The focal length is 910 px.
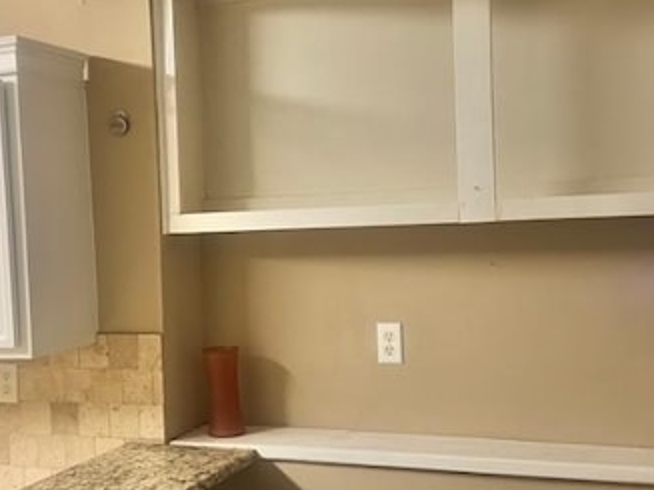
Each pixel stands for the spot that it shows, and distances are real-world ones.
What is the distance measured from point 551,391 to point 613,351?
187 mm

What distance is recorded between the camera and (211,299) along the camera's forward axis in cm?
270

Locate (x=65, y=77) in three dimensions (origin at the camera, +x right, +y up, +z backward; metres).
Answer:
(-0.71, 0.46, -2.44)

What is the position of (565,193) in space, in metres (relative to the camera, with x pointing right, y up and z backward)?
(0.59, 0.13, -2.31)

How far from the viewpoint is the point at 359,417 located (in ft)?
8.40

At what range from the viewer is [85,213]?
252 cm

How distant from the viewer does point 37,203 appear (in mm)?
2316

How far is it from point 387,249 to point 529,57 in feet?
2.06

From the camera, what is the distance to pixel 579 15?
231 centimetres

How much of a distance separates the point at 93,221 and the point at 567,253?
1.30 meters

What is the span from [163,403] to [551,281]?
1.09 meters

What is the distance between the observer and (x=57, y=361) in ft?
8.40

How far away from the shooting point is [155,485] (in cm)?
213

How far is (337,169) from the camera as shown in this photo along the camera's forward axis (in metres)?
2.53

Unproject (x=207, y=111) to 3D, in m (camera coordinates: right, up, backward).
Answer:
(-0.35, 0.39, -2.66)

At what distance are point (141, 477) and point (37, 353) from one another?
16.6 inches

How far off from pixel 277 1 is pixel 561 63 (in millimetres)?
806

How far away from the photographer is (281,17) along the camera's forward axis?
2575 millimetres
